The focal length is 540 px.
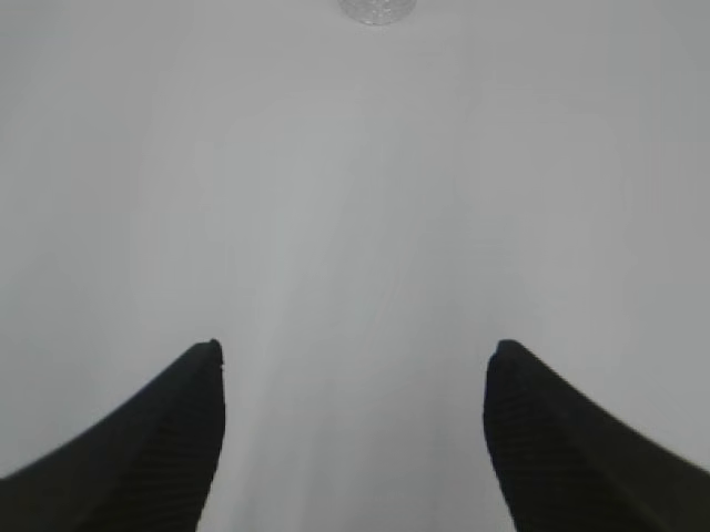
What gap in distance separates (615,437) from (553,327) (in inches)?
10.22

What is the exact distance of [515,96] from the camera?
40.5cm

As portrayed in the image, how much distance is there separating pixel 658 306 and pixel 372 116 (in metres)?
0.226

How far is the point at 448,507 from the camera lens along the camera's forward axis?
11.16 inches

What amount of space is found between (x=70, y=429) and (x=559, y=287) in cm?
29.5

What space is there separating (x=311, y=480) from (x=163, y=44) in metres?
0.341

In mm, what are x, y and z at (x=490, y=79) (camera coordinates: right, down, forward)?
(101, -126, 413)

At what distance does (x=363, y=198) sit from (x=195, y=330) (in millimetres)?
137

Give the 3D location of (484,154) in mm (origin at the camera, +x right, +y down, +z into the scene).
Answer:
(89, -64, 382)

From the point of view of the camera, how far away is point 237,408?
1.006 ft

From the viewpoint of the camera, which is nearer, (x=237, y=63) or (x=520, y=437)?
(x=520, y=437)

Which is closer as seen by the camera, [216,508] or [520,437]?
[520,437]

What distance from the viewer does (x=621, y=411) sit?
0.303 meters

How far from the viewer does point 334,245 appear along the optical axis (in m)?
0.352

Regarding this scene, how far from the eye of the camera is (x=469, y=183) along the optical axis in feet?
1.220

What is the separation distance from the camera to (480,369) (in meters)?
0.316

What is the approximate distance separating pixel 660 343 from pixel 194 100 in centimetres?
35.2

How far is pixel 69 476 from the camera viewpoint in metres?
0.071

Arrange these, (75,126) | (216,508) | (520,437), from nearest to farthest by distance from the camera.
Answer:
(520,437) < (216,508) < (75,126)

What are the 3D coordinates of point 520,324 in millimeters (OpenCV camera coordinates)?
(98, 47, 327)

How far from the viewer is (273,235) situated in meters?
0.356

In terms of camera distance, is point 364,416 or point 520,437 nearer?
point 520,437

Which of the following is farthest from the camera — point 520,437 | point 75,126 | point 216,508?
point 75,126
